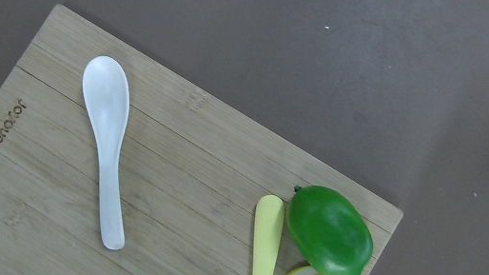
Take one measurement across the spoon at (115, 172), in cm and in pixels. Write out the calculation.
Actual size ≈ 14.0 cm
Edges: (101, 56), (124, 237)
Apparent size = √((124 - 101)² + (237 - 56)²) = 182 px
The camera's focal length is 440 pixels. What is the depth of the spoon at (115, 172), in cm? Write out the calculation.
Depth = focal length × actual size / apparent size = 440 × 14.0 / 182 = 33.8 cm
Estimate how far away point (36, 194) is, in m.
0.352
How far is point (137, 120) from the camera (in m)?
0.355
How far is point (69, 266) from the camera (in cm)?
34.5
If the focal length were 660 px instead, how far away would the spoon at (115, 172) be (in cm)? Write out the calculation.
Depth = focal length × actual size / apparent size = 660 × 14.0 / 182 = 50.8 cm
